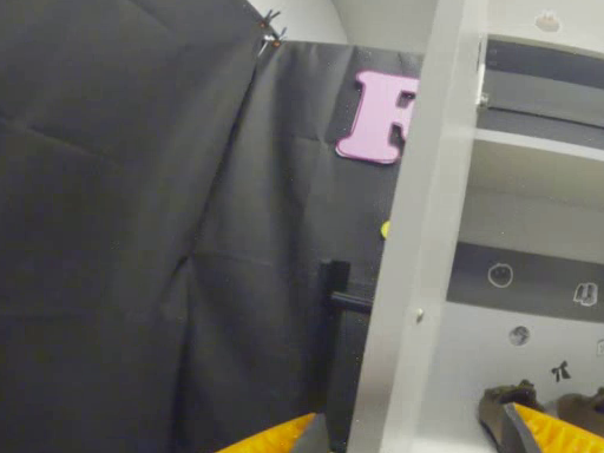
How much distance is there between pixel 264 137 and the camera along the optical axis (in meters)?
0.53

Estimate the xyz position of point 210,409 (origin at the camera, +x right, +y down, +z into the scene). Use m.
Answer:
(-0.150, 0.293, 0.478)

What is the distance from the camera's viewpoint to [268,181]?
1.690ft

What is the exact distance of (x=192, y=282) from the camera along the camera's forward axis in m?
0.51

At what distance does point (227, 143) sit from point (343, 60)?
0.22 meters

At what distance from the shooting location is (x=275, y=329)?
48.0 cm

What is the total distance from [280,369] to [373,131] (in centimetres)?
38.2

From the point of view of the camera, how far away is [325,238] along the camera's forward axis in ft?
1.60

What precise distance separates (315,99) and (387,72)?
115 mm

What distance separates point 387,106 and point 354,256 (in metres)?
0.24

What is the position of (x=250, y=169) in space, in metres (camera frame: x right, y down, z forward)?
(-0.075, -0.090, 0.524)

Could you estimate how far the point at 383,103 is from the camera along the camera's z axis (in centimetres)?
48.7

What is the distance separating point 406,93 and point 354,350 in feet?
1.32

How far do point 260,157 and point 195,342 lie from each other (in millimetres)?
306

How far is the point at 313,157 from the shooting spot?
507 mm

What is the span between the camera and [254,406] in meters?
0.47

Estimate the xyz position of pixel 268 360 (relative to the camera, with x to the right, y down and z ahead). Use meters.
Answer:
(-0.053, 0.200, 0.475)

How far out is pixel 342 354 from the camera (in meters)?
0.46
